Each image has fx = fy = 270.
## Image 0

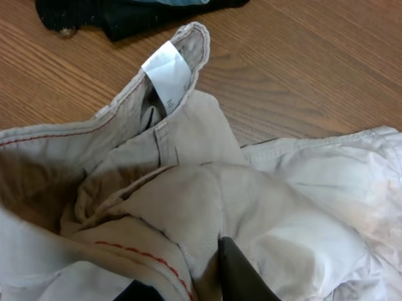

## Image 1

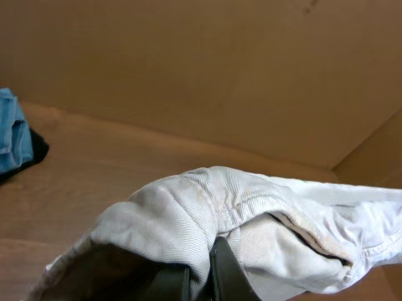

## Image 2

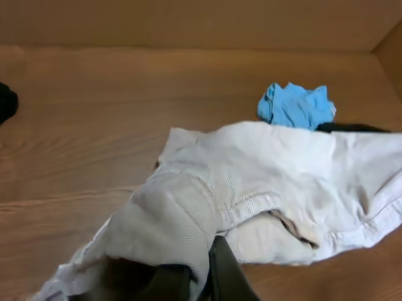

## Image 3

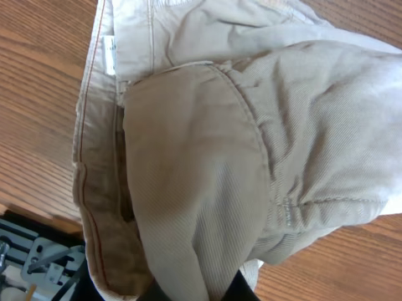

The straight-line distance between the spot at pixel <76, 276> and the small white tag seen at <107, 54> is two hundred fifty-six millimetres.
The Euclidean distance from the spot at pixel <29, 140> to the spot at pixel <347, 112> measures three hundred fifty-six millimetres.
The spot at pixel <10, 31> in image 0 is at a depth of three hundred thirty-nine millimetres.
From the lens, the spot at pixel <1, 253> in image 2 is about four hundred sixty-five millimetres away.
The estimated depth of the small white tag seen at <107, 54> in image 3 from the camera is two hundred eighty-six millimetres.
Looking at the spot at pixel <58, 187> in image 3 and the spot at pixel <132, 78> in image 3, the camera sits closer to the spot at pixel <132, 78> in image 3.
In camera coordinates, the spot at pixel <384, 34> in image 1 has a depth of seven hundred twenty-one millimetres.
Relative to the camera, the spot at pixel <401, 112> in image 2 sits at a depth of eight hundred ninety-nine millimetres.
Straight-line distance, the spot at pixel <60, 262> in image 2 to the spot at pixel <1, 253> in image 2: ninety-eight millimetres.
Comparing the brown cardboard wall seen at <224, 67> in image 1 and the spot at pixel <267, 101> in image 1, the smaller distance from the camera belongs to the brown cardboard wall seen at <224, 67> in image 1.
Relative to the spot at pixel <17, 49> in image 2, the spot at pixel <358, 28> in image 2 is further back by two hundred twenty-four millimetres.
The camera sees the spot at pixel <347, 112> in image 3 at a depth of two hundred seventy-six millimetres.
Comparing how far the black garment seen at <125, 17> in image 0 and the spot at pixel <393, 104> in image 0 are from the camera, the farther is the spot at pixel <393, 104> in image 0.
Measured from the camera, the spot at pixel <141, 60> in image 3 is two hundred eighty-eight millimetres away.
